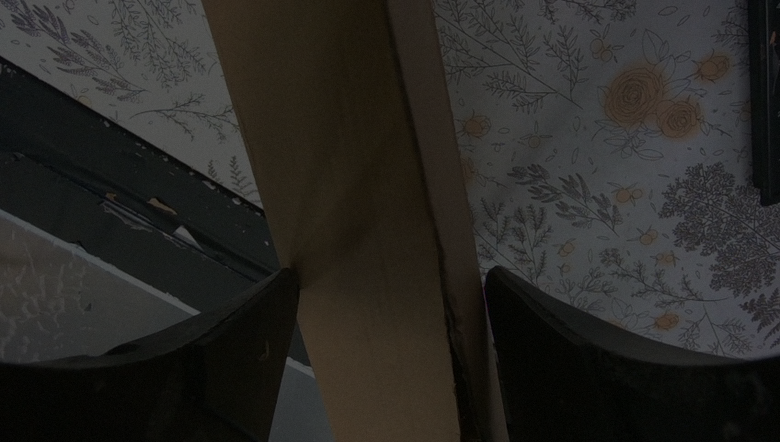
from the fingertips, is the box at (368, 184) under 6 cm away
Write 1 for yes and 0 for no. 1
